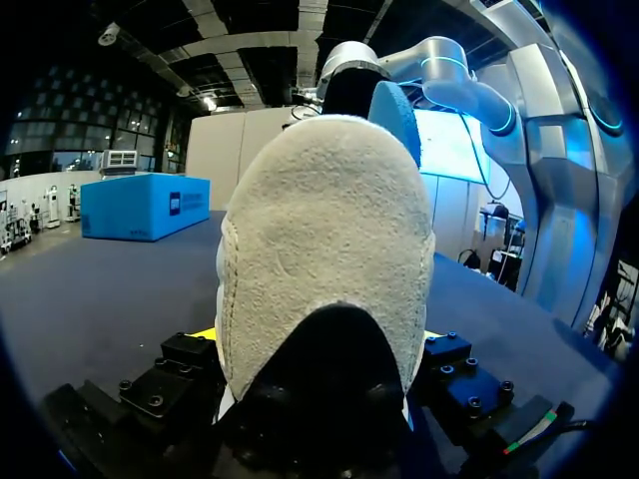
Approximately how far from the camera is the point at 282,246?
54 mm

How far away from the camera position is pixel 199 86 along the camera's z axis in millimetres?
3854

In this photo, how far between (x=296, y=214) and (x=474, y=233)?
10.383 feet

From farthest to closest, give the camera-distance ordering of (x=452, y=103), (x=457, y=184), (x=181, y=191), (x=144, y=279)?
(x=457, y=184)
(x=181, y=191)
(x=452, y=103)
(x=144, y=279)

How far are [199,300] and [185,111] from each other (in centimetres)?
684.5

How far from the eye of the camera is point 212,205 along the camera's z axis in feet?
7.82

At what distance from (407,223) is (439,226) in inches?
104.99

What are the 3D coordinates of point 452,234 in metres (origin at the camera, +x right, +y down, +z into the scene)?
(1.712, -0.132, 2.285)

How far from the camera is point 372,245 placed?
0.05 m

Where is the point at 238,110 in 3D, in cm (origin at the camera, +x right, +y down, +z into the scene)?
(-219.5, -370.4, 467.3)

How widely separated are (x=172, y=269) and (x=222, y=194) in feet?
7.94

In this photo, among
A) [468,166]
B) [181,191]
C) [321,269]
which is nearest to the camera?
[321,269]

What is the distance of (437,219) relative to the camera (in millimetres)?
2251

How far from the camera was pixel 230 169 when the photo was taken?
227.6 cm

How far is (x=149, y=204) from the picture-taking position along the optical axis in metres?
0.32

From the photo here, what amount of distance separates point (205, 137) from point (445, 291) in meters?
2.89

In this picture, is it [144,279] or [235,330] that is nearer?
[235,330]

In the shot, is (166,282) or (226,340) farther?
(166,282)

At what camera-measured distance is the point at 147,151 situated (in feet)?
13.24

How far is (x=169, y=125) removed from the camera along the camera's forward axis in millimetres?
4218

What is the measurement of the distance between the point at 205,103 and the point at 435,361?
6737mm

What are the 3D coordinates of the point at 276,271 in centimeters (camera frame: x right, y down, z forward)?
(-1.1, 0.7, 5.4)
